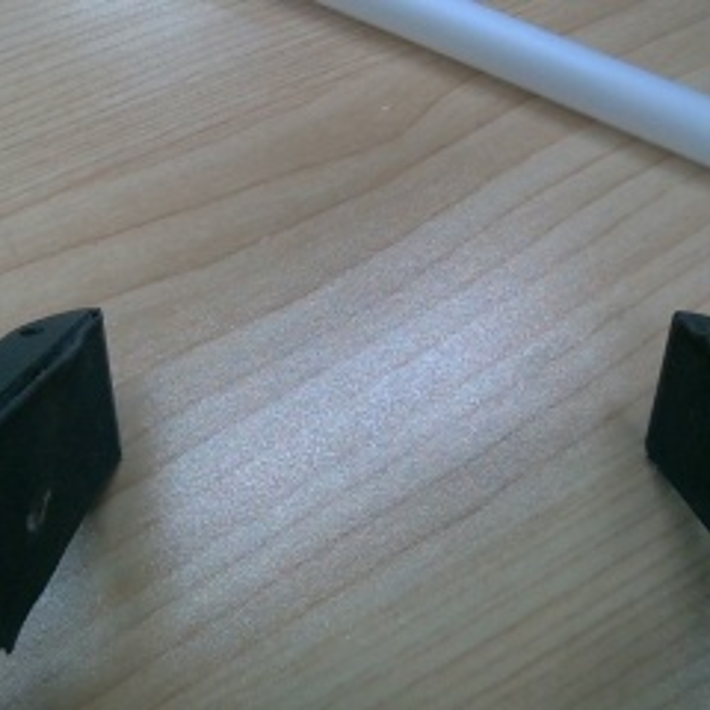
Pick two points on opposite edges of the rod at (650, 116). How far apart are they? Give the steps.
True span ~ 1.2 cm
Edges: (642, 138), (666, 81)
Apparent span = sqrt((666 - 642)**2 + (138 - 81)**2) = 62 px
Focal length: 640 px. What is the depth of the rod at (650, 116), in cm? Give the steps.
Distance from the camera = focal length * true span / apparent span = 640 * 1.2 / 62 = 12.4 cm
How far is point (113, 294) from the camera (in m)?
0.112
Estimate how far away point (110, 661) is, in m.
0.089
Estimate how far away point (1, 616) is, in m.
0.065
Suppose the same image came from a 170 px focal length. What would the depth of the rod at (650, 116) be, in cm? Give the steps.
Distance from the camera = focal length * true span / apparent span = 170 * 1.2 / 62 = 3.3 cm
